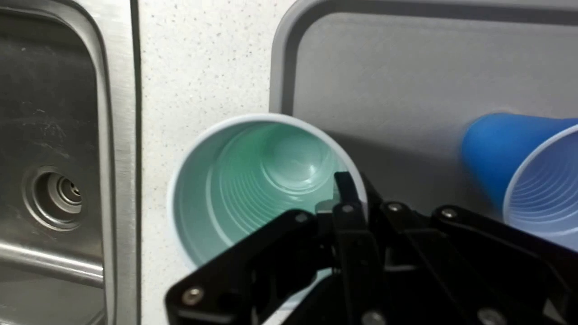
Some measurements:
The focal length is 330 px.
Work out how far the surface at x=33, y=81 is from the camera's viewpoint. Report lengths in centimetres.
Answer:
47.3cm.
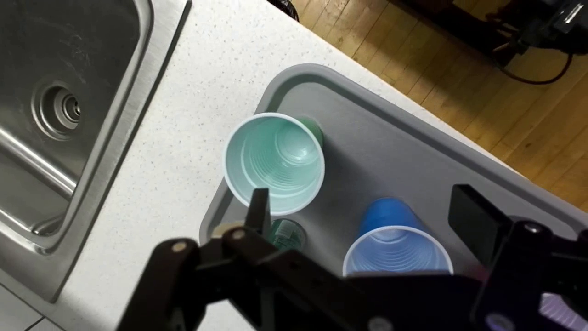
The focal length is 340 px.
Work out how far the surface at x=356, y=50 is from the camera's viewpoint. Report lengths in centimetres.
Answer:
118.2cm.
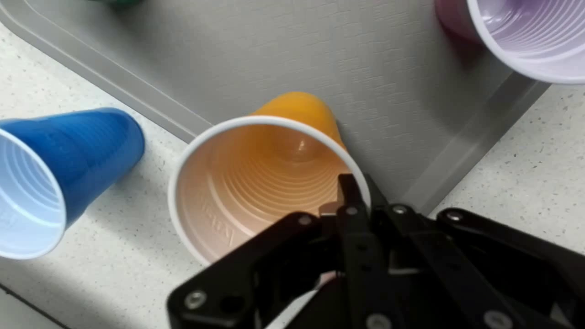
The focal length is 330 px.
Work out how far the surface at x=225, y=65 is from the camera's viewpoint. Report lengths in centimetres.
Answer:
26.9cm.
